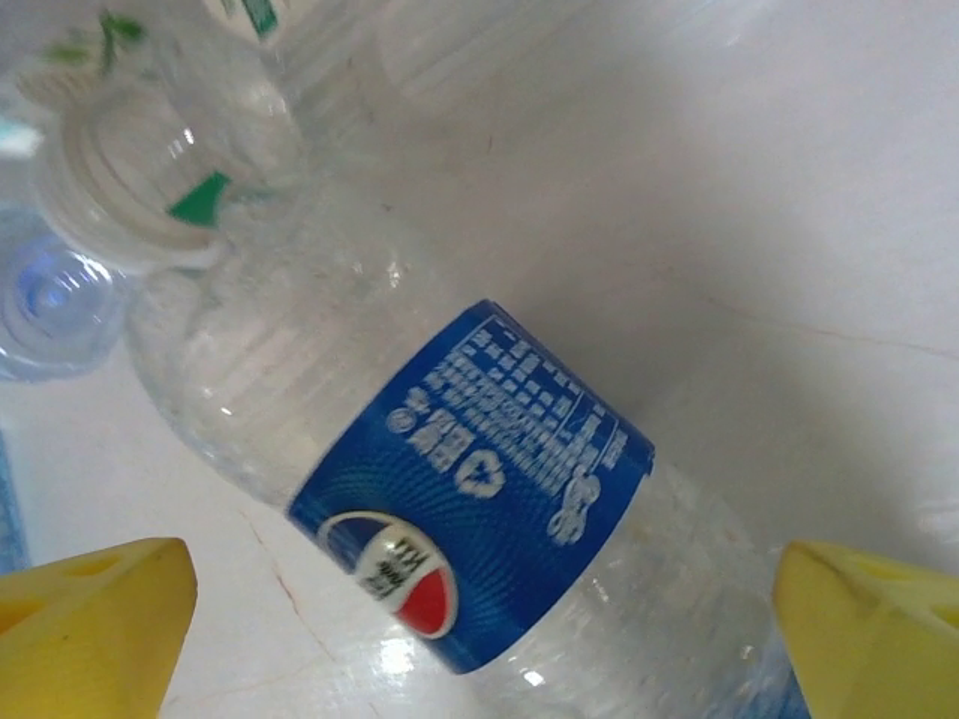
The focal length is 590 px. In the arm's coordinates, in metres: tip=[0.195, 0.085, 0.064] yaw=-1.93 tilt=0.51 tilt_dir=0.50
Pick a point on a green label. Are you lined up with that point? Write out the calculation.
Green label: pixel (261, 21)
Going straight down, the gripper lands at: (563, 477)
Gap right in the picture ≈ -0.034 m
Gap up in the picture ≈ 0.084 m
Picture right, in the arm's axes = (cos(yaw), sin(yaw)) = (cos(-1.93), sin(-1.93)) = (-0.352, -0.936)
Picture up, in the arm's axes = (-sin(yaw), cos(yaw)) = (0.936, -0.352)
Move = gap right × picture right + gap up × picture up = -0.034 × (-0.352, -0.936) + 0.084 × (0.936, -0.352) = (0.091, 0.002) m
Target = tip + move = (0.195, 0.085) + (0.091, 0.002) = (0.286, 0.087) m
Distance to move = √(0.091² + 0.002²) = 0.091 m
Lined up (within 0.02 m)? 0.091 ≥ 0.02, so no
